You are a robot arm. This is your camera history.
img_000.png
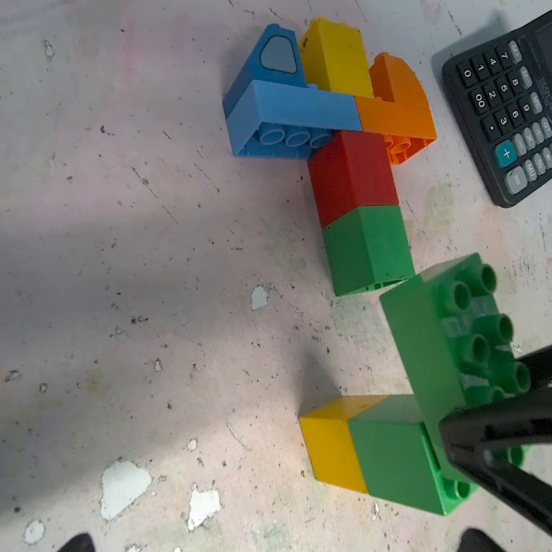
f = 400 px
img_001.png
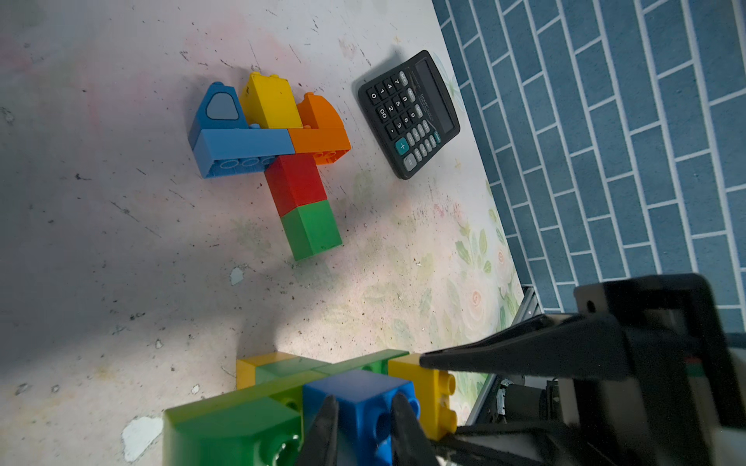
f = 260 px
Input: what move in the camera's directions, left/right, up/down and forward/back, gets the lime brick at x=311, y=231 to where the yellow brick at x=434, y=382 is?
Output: Right by 3.0 inches, then down by 2.9 inches, then back by 3.1 inches
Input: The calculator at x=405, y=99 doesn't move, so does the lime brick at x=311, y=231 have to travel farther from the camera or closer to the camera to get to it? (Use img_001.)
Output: Farther
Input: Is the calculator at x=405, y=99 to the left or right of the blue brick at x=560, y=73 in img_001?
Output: Left
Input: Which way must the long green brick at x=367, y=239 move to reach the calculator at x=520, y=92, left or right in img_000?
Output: Right
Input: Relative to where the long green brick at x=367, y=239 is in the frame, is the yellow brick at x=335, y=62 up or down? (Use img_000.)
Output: Up
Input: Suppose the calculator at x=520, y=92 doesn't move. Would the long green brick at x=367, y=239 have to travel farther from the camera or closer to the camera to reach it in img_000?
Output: Farther
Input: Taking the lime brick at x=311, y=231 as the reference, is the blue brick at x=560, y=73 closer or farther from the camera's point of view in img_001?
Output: Farther
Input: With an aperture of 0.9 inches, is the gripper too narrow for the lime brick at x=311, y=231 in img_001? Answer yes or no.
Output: Yes
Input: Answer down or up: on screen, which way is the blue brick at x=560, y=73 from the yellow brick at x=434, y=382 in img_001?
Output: Up
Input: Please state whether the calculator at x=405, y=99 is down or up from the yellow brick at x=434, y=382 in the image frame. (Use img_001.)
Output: Up
